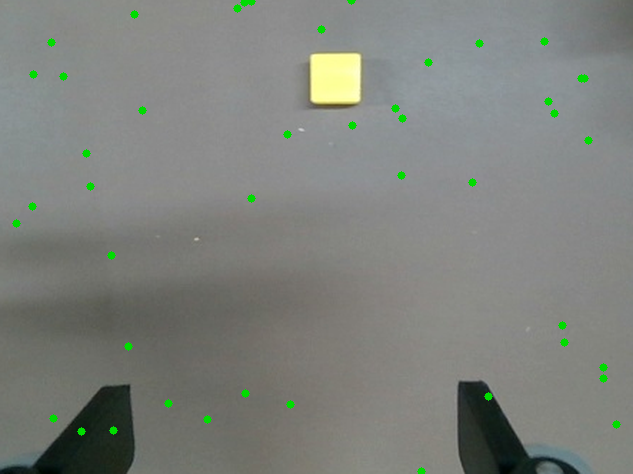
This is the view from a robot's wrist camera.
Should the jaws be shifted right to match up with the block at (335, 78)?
Yes

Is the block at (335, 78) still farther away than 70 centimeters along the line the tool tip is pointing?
No

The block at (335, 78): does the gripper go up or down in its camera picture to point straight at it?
up

